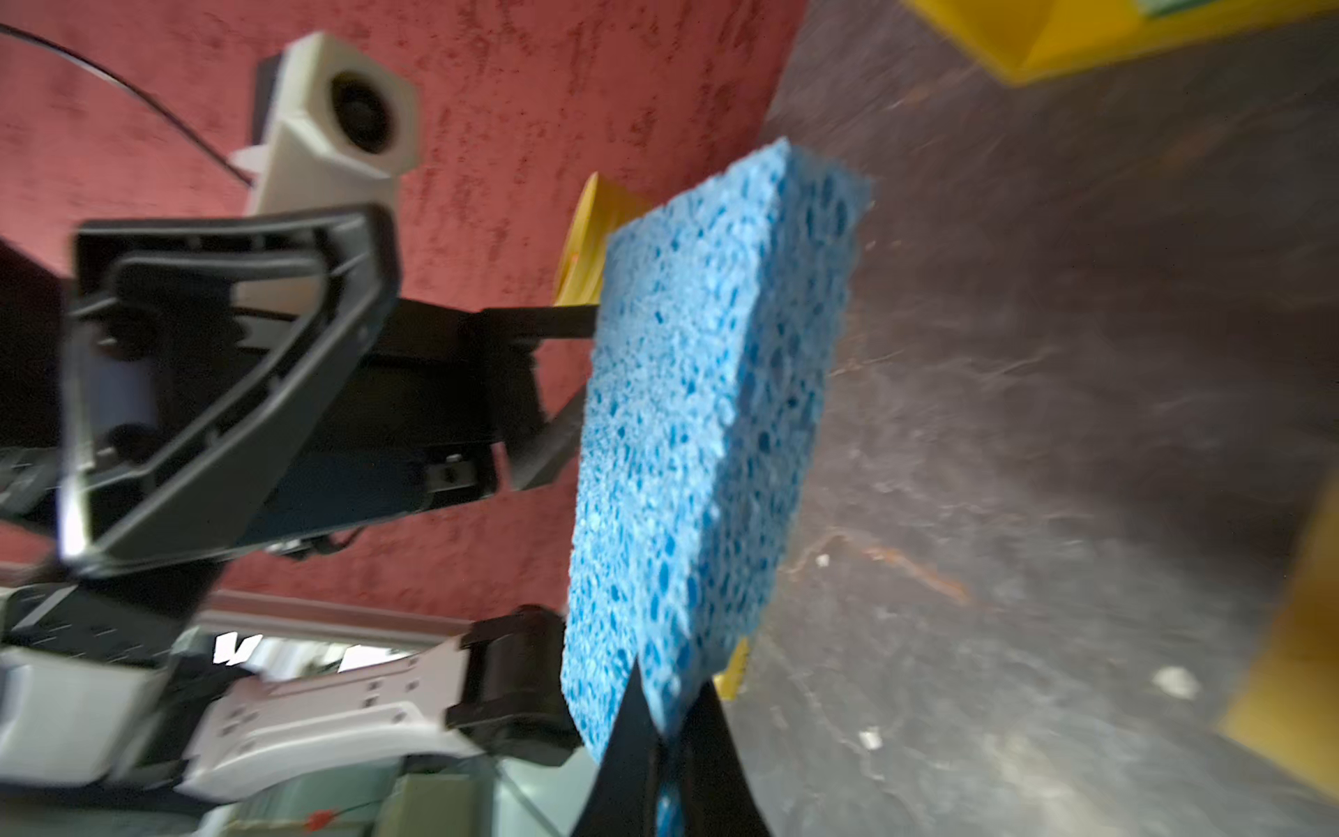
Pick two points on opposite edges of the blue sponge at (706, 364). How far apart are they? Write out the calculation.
Real size ≈ 7.1 cm
Opposite edges: (637, 657), (756, 153)
Apparent size = √((756 − 637)² + (657 − 153)²) = 518 px
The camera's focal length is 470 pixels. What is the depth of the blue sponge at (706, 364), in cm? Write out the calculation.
Depth = focal length × real size / apparent size = 470 × 7.1 / 518 = 6.4 cm
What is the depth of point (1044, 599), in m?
0.163
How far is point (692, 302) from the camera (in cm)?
7.2
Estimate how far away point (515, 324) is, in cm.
17.0
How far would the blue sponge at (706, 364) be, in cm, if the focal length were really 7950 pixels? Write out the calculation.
Depth = focal length × real size / apparent size = 7950 × 7.1 / 518 = 109.0 cm
